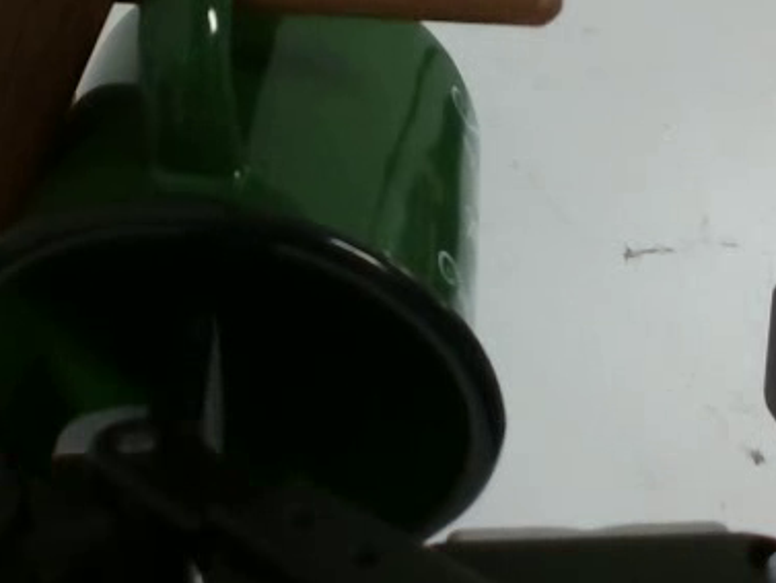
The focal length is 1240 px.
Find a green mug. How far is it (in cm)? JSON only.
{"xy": [330, 184], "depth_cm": 18.1}
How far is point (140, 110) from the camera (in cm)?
18.7
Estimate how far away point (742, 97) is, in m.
0.48
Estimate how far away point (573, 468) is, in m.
0.35
